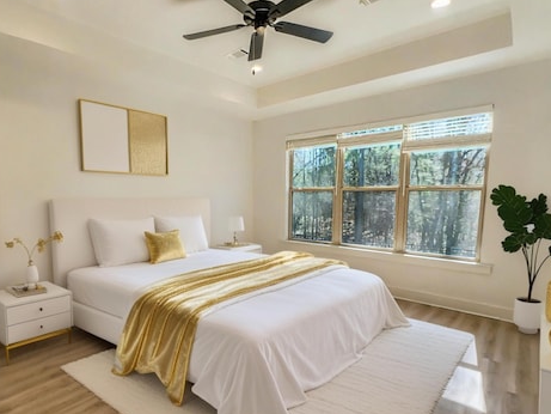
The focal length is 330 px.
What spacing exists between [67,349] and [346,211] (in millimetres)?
3702

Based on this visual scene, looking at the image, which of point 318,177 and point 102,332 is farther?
point 318,177

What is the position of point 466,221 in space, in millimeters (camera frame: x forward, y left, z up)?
(3891, -2074, -184)

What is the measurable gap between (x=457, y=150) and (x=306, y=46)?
6.57 feet

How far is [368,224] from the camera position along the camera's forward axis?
4563 mm

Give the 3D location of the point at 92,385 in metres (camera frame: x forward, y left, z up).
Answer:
(2.05, 1.26, -1.23)

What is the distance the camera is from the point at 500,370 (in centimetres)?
259

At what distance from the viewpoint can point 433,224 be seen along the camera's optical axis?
4102 mm

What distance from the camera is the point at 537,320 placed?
323 centimetres

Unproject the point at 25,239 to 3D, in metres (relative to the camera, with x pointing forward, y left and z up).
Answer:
(2.82, 2.36, -0.31)

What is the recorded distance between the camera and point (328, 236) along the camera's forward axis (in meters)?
4.93

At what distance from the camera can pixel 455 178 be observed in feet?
12.9

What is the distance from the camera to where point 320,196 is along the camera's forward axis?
16.3 ft

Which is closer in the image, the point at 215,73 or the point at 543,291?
the point at 543,291

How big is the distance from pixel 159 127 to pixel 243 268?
86.1 inches

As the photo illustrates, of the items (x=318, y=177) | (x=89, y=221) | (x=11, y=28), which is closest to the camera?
(x=11, y=28)

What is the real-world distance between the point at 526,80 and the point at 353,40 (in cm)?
167

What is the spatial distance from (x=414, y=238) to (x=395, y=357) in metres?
1.91

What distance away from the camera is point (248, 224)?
5539mm

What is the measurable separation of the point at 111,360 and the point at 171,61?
10.2ft

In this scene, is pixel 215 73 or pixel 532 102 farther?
pixel 215 73

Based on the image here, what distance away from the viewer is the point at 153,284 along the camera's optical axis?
245cm

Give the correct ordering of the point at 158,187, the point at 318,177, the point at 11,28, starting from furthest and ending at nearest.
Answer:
1. the point at 318,177
2. the point at 158,187
3. the point at 11,28
